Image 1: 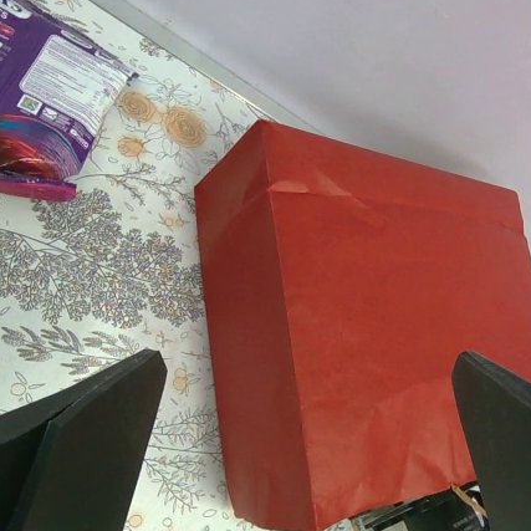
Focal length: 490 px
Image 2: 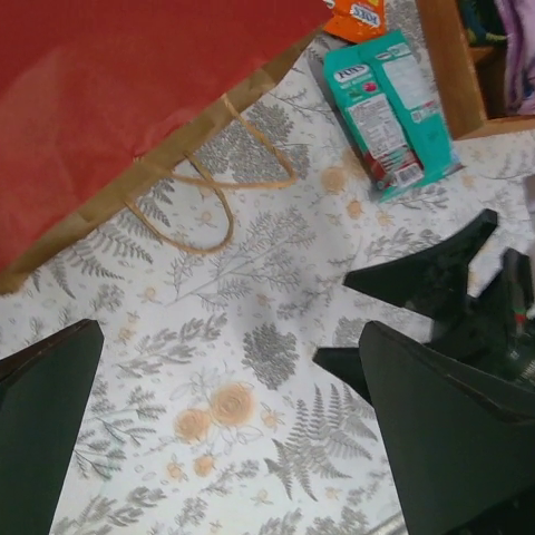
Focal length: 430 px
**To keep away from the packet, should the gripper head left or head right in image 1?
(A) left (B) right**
B

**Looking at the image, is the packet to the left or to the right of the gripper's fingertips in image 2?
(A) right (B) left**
A

